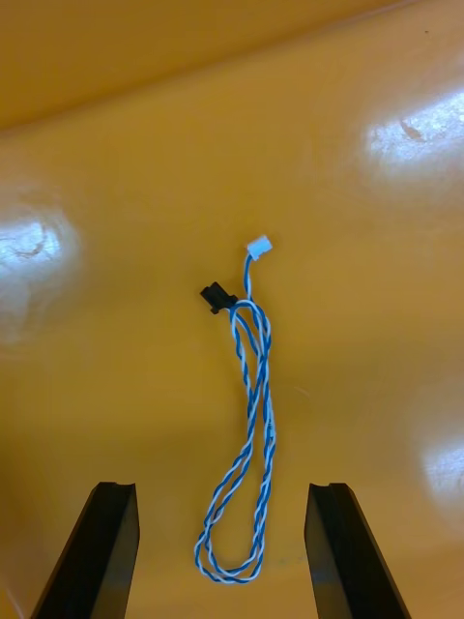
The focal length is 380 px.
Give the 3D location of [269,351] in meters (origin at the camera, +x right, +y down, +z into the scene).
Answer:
(0.018, 0.017, 0.150)

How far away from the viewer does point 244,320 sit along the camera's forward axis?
147mm

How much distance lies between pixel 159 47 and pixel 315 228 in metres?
0.08

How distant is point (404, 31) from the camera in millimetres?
123

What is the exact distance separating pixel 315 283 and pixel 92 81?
0.11 m

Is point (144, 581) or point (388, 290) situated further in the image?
point (144, 581)

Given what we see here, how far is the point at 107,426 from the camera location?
0.528ft

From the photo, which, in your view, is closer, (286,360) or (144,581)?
(286,360)

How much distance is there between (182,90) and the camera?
129 mm

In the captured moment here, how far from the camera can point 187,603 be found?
0.18 metres

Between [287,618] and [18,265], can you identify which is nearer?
[18,265]

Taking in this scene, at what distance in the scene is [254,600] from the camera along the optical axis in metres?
0.18

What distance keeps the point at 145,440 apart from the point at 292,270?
9.4 centimetres

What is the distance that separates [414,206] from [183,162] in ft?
0.28

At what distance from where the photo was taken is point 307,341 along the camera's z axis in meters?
0.15

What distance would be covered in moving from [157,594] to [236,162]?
20.0 centimetres

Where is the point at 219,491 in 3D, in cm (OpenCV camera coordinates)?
(-0.2, 7.9, 16.5)

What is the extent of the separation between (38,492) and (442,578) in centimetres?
19.1

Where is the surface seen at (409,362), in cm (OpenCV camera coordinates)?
(7.3, 2.1, 15.0)

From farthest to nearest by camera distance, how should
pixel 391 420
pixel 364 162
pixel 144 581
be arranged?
pixel 144 581
pixel 391 420
pixel 364 162

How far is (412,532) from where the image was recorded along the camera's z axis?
6.70 inches

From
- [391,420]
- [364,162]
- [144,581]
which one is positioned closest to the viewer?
[364,162]

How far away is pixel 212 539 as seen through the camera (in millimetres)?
173
